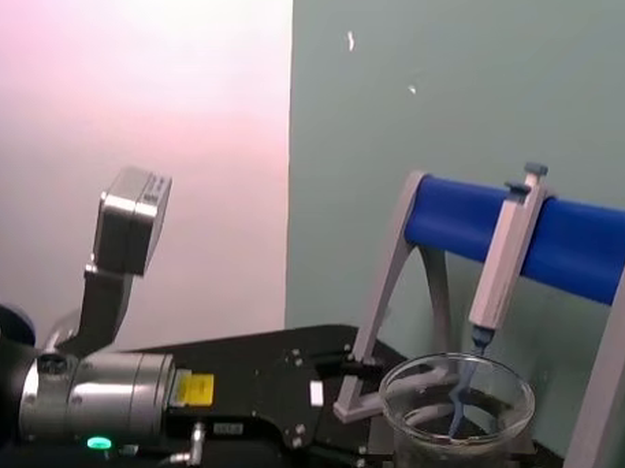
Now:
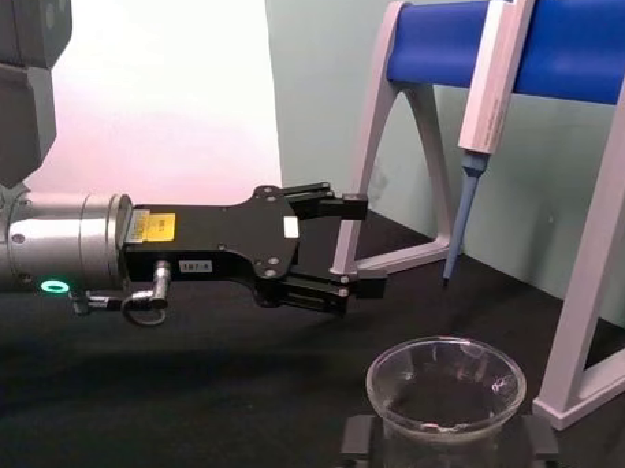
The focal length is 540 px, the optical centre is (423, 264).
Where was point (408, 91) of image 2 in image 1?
[422, 247]
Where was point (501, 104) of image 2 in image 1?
[509, 287]
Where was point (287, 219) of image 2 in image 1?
[313, 384]
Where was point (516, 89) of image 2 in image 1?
[522, 273]
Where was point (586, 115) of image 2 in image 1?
hidden
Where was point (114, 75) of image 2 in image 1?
hidden
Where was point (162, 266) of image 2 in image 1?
[198, 428]
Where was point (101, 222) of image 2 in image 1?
[152, 386]
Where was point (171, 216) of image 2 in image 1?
[210, 378]
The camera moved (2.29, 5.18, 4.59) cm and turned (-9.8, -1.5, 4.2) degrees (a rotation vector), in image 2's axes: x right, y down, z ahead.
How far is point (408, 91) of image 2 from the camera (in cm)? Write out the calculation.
Match in image 1: (422, 247)
Lens distortion: small
With the camera's turn undone = (422, 247) rotated by (9.8, 1.5, -4.2) degrees = (432, 153)
Parallax in y = 153 - 91 = 62 px
Pixels from centre = 153 - 264 = -111 px
Depth = (focal length * move down - pixels from centre * move ahead) / parallax = (540 * 5.18 - (-111) * 4.59) / 62 = (2797.2 - (-509.49)) / 62 = 3306.69 / 62 = 53.3 cm
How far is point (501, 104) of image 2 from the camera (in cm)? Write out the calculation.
Match in image 1: (509, 287)
Lens distortion: small
With the camera's turn undone = (509, 287) rotated by (9.8, 1.5, -4.2) degrees = (522, 187)
Parallax in y = 187 - 104 = 83 px
Pixels from centre = 187 - 264 = -77 px
Depth = (focal length * move down - pixels from centre * move ahead) / parallax = (540 * 5.18 - (-77) * 4.59) / 83 = (2797.2 - (-353.43)) / 83 = 3150.63 / 83 = 38.0 cm
